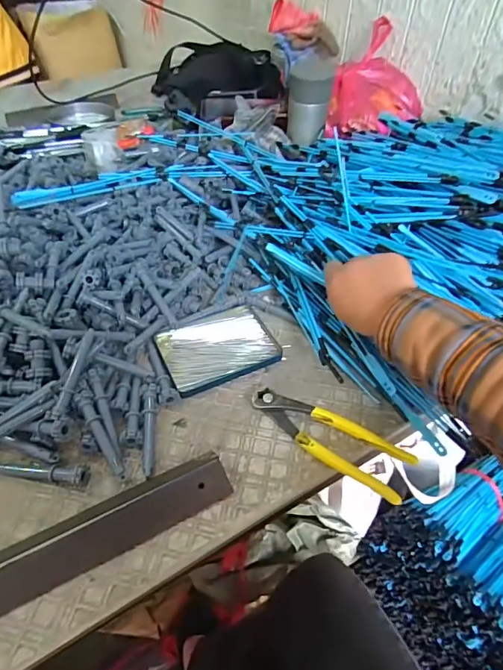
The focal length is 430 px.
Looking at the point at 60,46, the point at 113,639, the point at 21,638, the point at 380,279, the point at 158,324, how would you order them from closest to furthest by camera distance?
the point at 21,638
the point at 380,279
the point at 158,324
the point at 113,639
the point at 60,46

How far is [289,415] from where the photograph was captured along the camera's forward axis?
0.446 m

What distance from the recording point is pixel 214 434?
42.9 centimetres

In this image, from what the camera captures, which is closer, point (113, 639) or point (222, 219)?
point (222, 219)

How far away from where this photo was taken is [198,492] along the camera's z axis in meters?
0.377

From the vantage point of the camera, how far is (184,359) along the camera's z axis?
0.490m

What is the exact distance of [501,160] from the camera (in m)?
0.523

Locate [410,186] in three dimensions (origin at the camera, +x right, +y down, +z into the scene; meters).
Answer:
(0.210, -0.196, 0.567)

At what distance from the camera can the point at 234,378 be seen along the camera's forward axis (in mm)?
478

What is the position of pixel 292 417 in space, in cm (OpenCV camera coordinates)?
(4.2, 8.6, 44.5)

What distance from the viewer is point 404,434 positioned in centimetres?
43.7

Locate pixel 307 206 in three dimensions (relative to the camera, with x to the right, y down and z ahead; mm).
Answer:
(74, -169, 562)

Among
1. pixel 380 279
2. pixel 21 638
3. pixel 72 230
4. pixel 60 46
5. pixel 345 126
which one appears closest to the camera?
pixel 21 638

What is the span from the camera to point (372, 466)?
0.828m

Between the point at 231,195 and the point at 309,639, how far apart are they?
0.612 m

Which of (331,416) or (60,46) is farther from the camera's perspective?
(60,46)

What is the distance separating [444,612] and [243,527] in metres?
0.605

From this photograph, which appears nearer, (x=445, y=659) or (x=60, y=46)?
(x=445, y=659)

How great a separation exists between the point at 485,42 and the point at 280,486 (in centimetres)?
71.5

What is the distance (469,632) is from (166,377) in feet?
2.241

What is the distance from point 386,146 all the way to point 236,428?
459 mm

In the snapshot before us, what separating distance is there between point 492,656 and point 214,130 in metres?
0.974

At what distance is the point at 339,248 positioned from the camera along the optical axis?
50.8 cm
